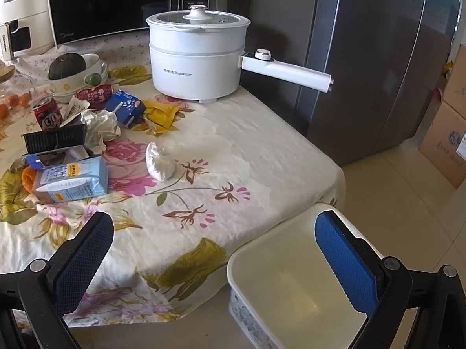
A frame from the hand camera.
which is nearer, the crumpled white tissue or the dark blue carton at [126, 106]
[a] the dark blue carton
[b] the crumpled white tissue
b
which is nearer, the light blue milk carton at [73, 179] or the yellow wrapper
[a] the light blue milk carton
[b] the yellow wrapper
a
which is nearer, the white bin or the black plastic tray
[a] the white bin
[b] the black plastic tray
b
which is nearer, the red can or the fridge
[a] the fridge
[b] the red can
b
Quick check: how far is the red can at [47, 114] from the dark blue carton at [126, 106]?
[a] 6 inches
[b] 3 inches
a
